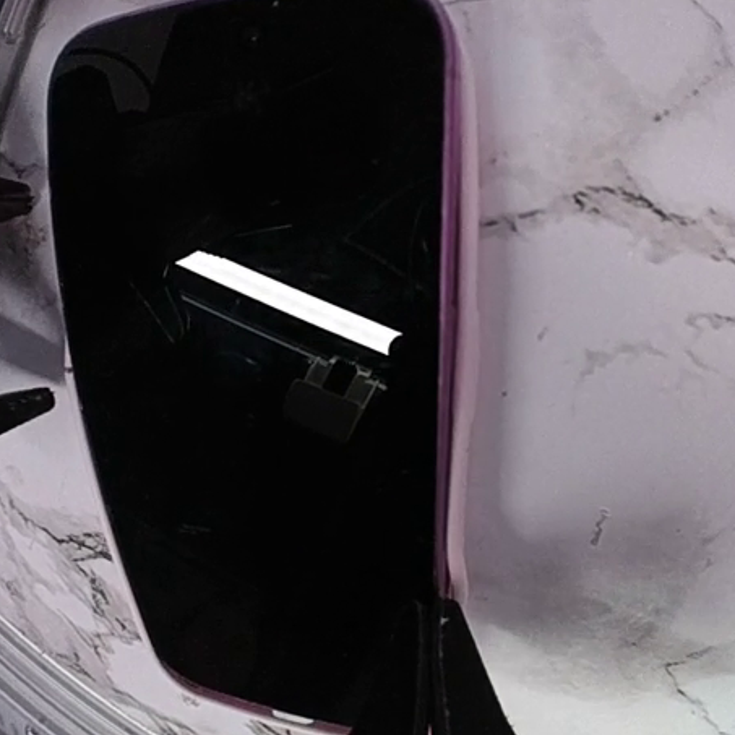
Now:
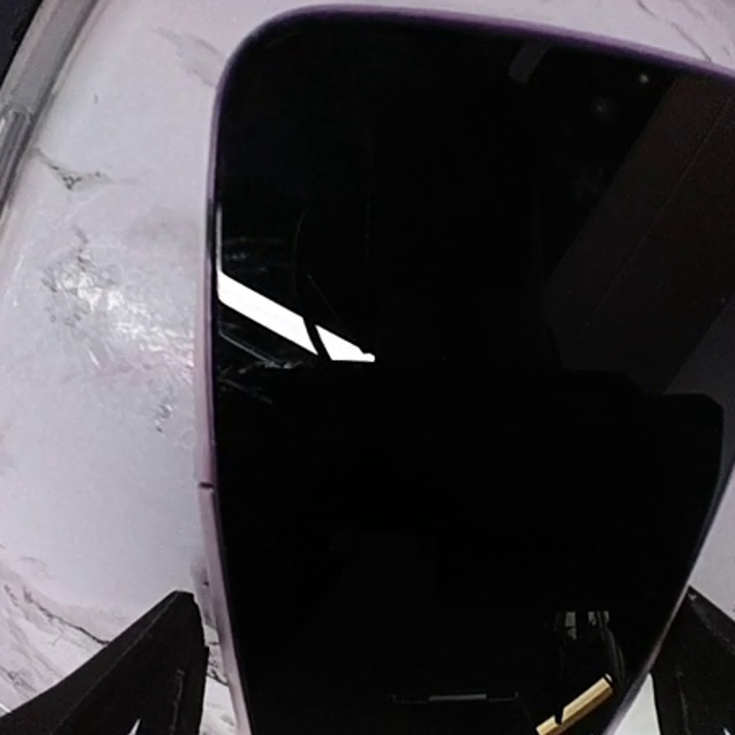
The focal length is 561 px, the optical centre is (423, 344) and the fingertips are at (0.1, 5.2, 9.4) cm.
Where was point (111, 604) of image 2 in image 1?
[60, 503]
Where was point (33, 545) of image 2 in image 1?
[12, 455]
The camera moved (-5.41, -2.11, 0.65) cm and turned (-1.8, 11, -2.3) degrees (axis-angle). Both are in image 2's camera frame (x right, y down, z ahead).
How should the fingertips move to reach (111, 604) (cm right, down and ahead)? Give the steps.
Same point in image 1: (60, 503)
Lens distortion: too large to triangulate
Depth by eye ~ 9.8 cm
Right of the camera ~ -6.7 cm
Down from the camera ~ 5.5 cm
Offset = (right, down, depth) - fingertips = (-6.7, 5.5, 9.8) - (0.1, 5.2, 9.4) = (-6.8, 0.3, 0.4) cm
Between the fingers? no
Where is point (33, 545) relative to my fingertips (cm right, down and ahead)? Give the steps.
Same point in image 1: (12, 455)
Lens distortion: too large to triangulate
Depth by eye ~ 9.5 cm
Right of the camera ~ -8.4 cm
Down from the camera ~ 4.3 cm
Offset = (right, down, depth) - fingertips = (-8.4, 4.3, 9.5) - (0.1, 5.2, 9.4) = (-8.5, -0.9, 0.1) cm
Between the fingers? no
